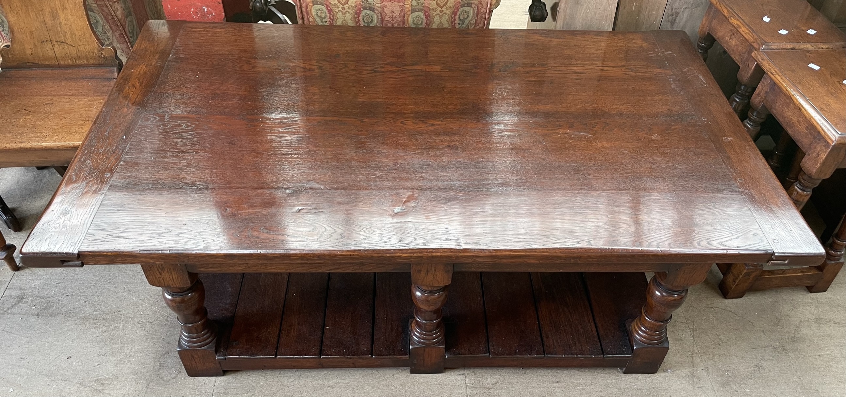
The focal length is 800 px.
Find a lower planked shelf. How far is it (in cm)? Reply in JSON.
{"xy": [389, 309], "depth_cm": 183.0}
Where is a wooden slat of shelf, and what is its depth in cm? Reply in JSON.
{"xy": [258, 316], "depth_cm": 180.9}
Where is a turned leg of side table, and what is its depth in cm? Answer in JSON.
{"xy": [188, 317], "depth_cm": 164.9}
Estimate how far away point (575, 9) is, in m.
2.153
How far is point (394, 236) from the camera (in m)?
1.435
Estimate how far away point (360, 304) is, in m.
1.842
